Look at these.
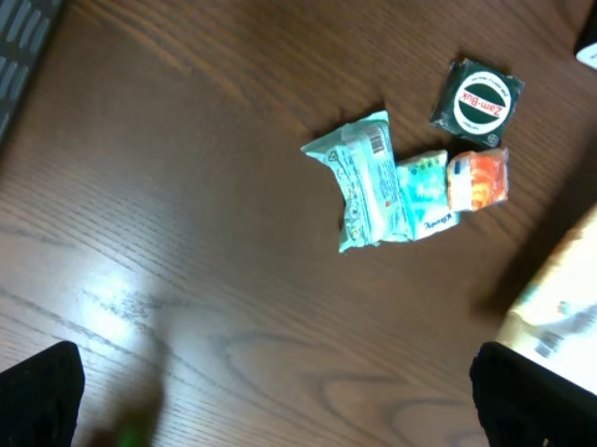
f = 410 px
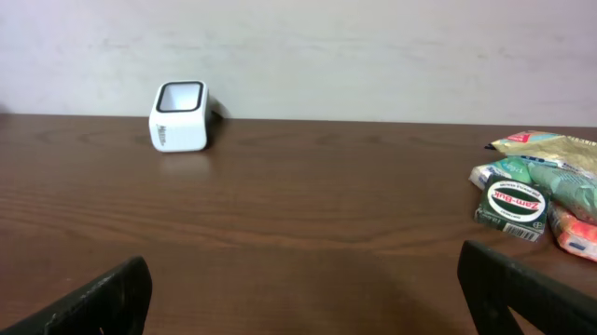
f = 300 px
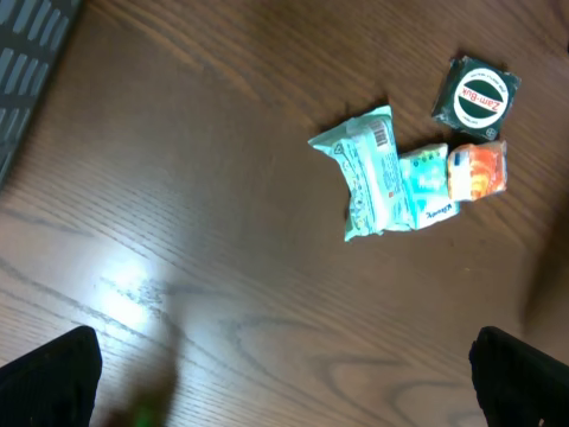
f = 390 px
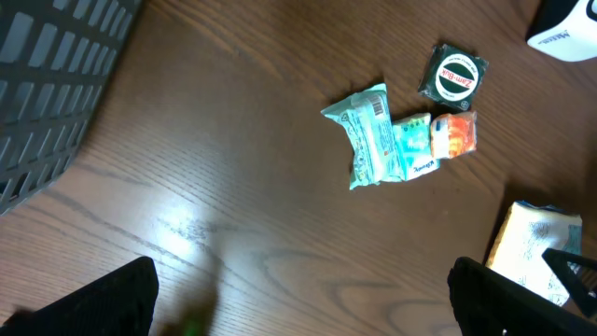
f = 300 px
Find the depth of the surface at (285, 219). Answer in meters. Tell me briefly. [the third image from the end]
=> 0.363 m or so.
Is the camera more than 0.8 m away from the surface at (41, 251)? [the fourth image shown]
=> No.
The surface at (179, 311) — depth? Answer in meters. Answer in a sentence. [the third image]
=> It's about 0.381 m away.
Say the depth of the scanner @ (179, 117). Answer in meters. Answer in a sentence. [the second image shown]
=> It's 0.468 m away.
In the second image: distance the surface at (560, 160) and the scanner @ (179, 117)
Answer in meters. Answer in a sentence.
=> The distance is about 0.535 m.
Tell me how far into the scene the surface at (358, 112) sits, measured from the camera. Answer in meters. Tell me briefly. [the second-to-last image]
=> Somewhere near 0.376 m.
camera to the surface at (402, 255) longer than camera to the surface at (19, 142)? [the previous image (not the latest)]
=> Yes.
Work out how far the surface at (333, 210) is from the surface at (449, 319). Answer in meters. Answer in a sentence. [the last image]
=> My estimate is 0.274 m.
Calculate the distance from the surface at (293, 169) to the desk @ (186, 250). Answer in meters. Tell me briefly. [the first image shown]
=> About 0.123 m.
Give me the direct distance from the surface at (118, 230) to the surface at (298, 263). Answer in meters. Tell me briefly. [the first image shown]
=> Somewhere around 0.169 m.
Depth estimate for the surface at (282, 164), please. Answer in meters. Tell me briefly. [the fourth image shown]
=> Around 0.376 m.
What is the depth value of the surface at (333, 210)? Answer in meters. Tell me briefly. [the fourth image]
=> Close to 0.401 m.
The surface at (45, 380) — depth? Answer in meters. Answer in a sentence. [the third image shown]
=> The depth is 0.073 m.
